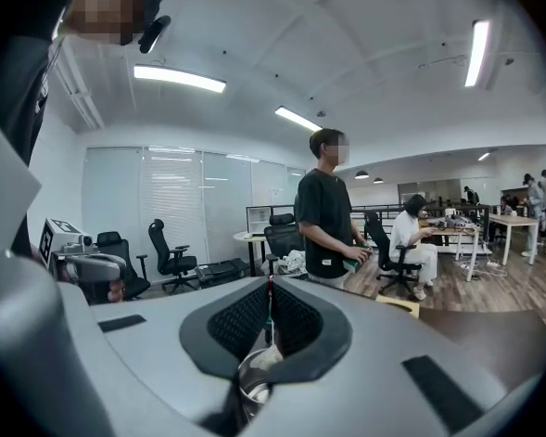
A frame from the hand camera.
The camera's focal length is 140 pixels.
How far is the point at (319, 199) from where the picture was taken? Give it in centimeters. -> 73.9cm
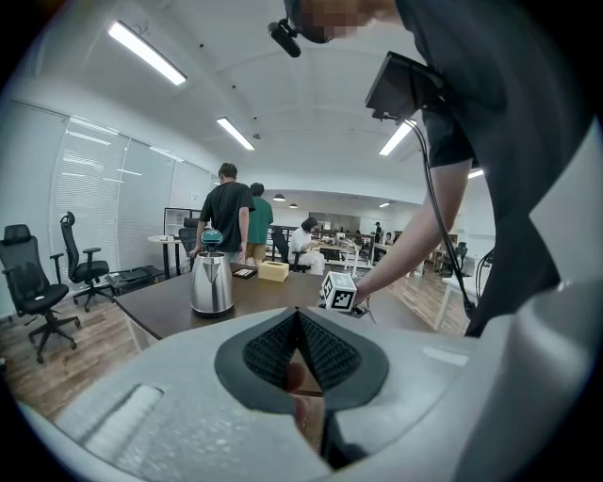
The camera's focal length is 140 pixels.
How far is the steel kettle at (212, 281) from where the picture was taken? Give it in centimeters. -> 40.9cm
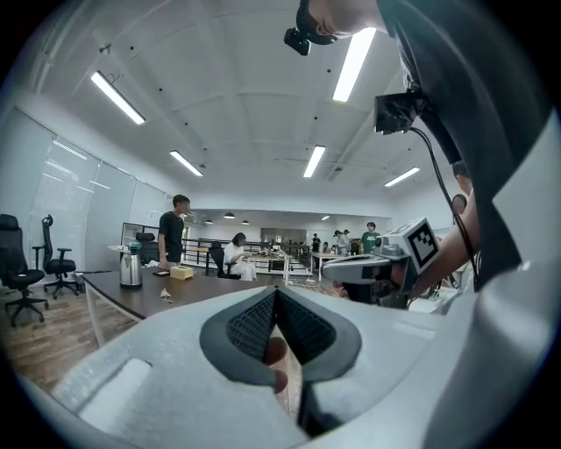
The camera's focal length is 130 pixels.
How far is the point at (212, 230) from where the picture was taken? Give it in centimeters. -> 611.3cm
